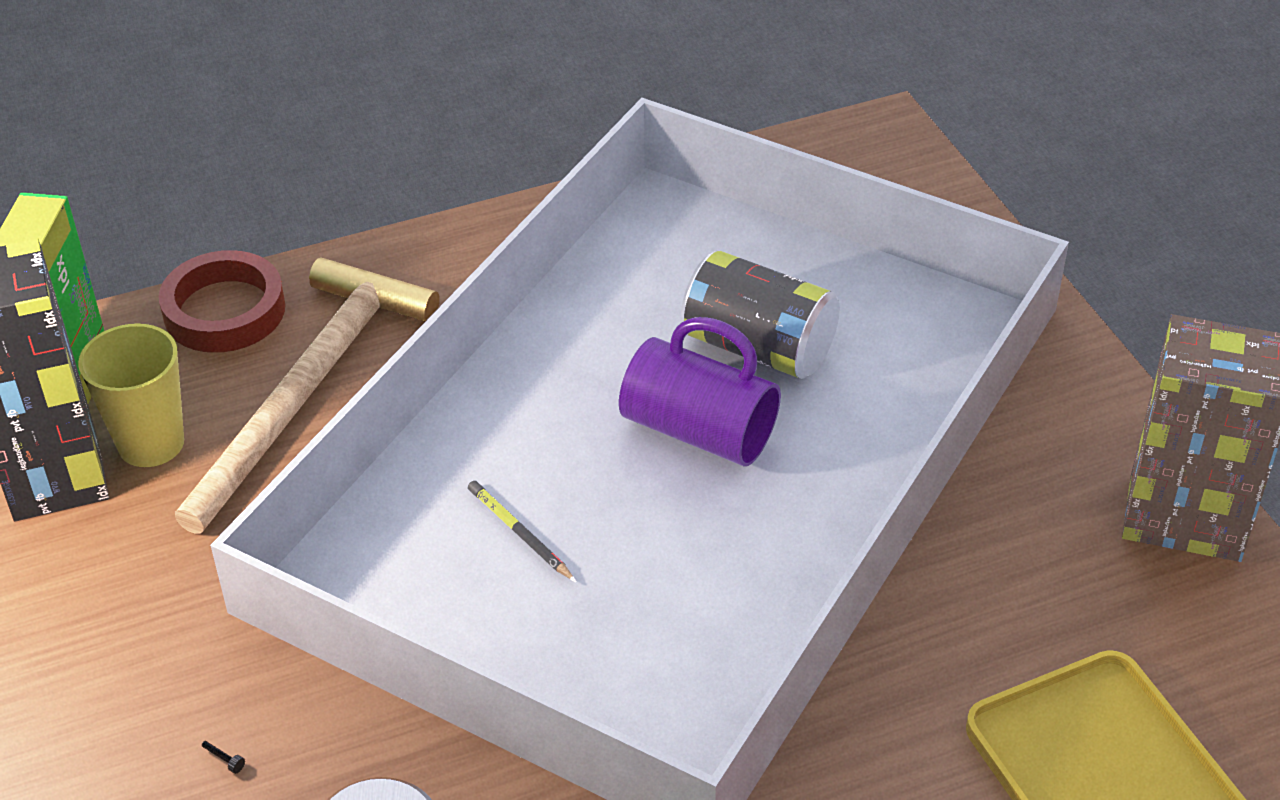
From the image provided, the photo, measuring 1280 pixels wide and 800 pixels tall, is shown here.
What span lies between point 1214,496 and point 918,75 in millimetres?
1659

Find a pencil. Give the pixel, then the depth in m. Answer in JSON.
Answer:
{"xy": [519, 529], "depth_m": 1.446}

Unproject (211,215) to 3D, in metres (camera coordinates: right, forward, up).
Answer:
(-0.602, 2.732, 0.259)

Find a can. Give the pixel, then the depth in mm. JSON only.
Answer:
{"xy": [763, 312], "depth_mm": 1529}

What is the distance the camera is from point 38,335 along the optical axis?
1.358 metres

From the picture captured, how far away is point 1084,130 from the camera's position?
2853 millimetres

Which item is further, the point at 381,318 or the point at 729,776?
the point at 381,318

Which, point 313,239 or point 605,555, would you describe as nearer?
point 605,555

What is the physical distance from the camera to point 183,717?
4.402 feet

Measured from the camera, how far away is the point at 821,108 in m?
2.897

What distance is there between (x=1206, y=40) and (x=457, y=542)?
77.87 inches

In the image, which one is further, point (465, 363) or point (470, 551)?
point (465, 363)

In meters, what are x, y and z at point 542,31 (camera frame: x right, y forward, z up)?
(-0.153, 3.045, 0.577)

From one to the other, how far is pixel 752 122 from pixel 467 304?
1396 millimetres

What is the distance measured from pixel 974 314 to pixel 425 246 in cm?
47.6

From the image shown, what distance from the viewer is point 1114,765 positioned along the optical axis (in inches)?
51.32

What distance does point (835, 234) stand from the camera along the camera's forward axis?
1695mm

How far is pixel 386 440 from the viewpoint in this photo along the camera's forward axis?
1.514 m

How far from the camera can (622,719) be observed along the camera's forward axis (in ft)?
4.376
